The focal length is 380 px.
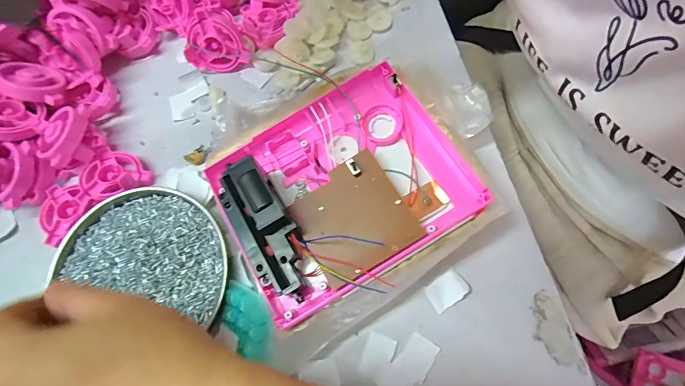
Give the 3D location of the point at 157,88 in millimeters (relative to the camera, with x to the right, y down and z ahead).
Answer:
(-176, -99, 358)

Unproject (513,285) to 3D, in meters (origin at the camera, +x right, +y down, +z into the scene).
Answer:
(0.125, 0.067, 0.276)

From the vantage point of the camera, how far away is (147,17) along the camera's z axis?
1.225 feet

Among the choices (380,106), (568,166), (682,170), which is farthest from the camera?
(568,166)

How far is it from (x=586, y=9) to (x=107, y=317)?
27.8 centimetres

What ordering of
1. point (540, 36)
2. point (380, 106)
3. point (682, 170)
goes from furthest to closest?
point (380, 106) → point (540, 36) → point (682, 170)

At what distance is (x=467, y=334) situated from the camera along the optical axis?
0.269 meters

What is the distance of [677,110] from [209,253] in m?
0.304

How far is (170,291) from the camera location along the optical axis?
292 millimetres

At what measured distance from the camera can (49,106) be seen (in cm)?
32.5

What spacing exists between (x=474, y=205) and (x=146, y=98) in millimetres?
310

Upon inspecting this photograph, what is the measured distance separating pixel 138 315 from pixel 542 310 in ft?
0.833

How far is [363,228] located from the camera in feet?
0.852

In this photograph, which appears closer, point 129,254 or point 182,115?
point 129,254

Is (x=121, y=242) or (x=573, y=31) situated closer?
(x=573, y=31)

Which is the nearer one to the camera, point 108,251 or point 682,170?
point 682,170

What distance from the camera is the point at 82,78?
34.5cm

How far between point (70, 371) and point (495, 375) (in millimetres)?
245

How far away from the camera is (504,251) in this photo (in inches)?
11.14

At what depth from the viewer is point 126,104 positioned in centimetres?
36.2

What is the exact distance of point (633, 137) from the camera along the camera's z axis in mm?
210

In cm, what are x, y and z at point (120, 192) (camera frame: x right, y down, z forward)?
(-18.0, -0.1, 30.5)

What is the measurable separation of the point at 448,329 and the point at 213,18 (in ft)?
1.026
